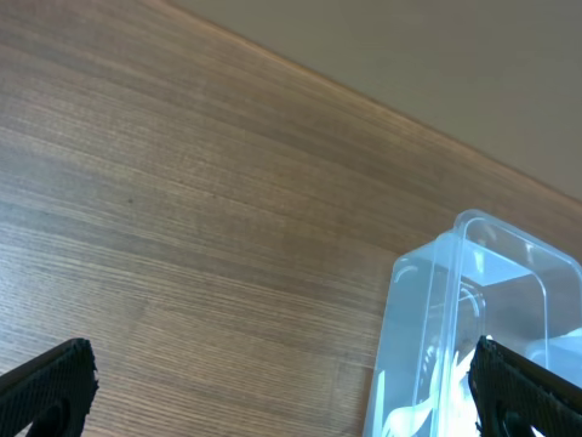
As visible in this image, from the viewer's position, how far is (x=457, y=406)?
0.348 metres

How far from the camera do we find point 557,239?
0.475 metres

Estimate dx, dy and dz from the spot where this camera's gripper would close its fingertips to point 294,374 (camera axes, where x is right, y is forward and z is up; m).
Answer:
(0.005, 0.214, -0.089)

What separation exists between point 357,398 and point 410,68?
31.5 cm

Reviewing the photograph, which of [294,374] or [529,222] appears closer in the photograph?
[294,374]

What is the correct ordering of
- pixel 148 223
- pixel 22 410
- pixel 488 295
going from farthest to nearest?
pixel 488 295 → pixel 148 223 → pixel 22 410

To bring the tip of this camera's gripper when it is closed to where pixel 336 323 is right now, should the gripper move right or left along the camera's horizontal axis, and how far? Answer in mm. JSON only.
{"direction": "right", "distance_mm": 41}

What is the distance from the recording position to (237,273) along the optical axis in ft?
1.053

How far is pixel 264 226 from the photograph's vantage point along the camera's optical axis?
1.129ft

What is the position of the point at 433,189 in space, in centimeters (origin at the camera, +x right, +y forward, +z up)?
(15.5, 43.0, 3.1)

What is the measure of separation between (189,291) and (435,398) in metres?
0.187

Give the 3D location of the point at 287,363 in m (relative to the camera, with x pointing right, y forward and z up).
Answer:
(-0.002, 0.311, -0.115)

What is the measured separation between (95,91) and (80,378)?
12.02 inches

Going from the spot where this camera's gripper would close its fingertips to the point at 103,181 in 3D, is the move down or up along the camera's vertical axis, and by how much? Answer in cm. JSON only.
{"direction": "up", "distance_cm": 6.3}

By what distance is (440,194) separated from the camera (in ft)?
1.413

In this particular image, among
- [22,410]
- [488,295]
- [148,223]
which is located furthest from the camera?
[488,295]

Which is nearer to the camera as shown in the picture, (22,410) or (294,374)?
(22,410)

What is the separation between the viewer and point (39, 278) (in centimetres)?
26.9

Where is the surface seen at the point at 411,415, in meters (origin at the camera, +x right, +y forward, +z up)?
(0.081, 0.265, -0.133)

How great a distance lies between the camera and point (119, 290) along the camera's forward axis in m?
0.285

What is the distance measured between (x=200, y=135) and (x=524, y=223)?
1.247 ft

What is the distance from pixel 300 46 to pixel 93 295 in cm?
30.2

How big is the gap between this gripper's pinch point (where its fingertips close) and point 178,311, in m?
0.219

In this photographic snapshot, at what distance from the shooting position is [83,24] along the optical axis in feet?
1.139

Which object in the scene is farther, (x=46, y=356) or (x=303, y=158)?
(x=303, y=158)

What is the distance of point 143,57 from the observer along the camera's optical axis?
0.358m

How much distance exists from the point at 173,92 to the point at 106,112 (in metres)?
0.062
